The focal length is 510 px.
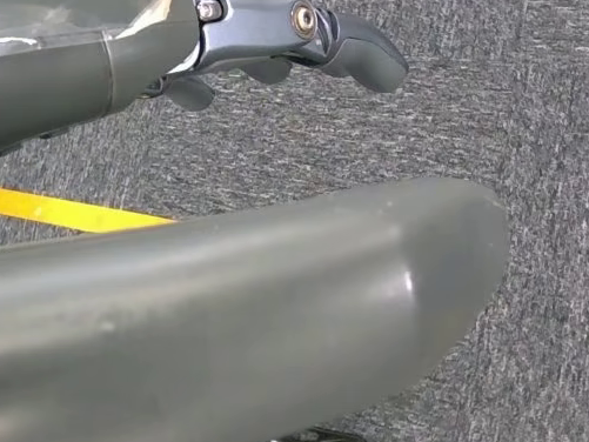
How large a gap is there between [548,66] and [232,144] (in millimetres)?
377

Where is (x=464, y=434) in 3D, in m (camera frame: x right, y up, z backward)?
(0.172, -0.216, -0.530)

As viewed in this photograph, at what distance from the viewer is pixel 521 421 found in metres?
0.517

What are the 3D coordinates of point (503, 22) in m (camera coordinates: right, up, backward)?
(0.237, 0.225, -0.569)

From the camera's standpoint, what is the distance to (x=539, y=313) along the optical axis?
20.65 inches

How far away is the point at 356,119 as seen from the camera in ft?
1.986

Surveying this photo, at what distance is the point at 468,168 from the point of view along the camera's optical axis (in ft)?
1.842

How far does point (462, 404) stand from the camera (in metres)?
0.534

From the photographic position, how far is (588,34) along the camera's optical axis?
54.2 cm

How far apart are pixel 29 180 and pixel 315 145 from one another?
1.442 ft

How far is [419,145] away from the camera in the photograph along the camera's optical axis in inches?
22.86

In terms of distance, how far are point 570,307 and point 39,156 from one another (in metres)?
0.717

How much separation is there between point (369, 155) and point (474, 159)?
115 millimetres

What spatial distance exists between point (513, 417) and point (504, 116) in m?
0.312

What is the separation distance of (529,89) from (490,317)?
24.9 cm

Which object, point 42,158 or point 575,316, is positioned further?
point 42,158

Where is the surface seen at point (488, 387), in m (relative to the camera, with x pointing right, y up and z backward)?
(0.196, -0.168, -0.529)

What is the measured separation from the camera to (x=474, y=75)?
0.572 metres

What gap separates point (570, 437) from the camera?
50.3 cm

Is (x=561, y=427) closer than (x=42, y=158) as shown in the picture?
Yes
